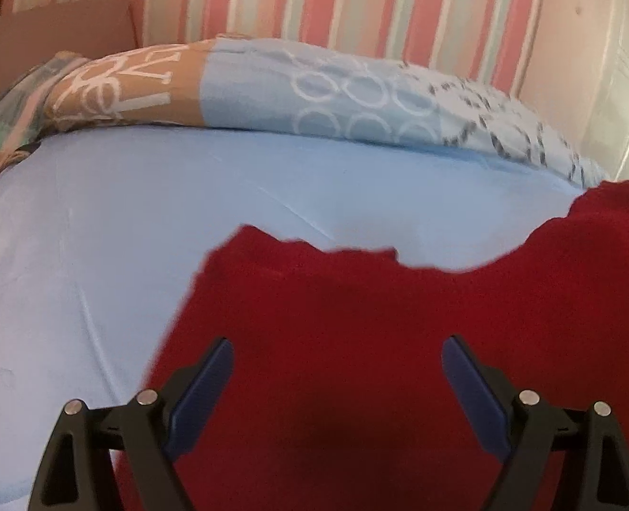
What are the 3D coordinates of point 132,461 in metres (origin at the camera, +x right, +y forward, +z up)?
(-0.043, 0.045, -0.047)

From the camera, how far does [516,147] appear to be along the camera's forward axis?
53.0 cm

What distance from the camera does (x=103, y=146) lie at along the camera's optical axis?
470 millimetres

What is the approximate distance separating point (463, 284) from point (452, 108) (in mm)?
475

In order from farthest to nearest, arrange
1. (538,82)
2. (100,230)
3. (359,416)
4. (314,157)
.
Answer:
(538,82)
(314,157)
(100,230)
(359,416)

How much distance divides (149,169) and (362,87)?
419 millimetres

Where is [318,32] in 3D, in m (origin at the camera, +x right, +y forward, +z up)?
(-0.005, 1.132, 1.098)

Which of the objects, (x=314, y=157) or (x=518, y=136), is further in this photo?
(x=518, y=136)

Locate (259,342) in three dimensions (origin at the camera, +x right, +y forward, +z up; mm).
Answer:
(-39, 199, -61)

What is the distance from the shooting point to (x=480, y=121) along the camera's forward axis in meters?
0.53

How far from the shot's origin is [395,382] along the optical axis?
6.84 inches

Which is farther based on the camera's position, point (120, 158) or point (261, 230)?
point (120, 158)

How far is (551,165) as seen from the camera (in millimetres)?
552

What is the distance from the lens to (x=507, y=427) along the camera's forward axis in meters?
0.06

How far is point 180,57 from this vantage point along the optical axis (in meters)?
0.50

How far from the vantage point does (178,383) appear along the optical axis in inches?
3.14

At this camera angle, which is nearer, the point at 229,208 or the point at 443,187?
the point at 229,208

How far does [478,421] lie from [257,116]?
0.57 m

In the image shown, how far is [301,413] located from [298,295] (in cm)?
9.3

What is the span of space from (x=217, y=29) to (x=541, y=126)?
151.4cm

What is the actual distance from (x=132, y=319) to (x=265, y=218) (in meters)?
0.18

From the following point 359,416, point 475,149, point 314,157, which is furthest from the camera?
point 475,149

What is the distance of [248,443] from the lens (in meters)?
0.15
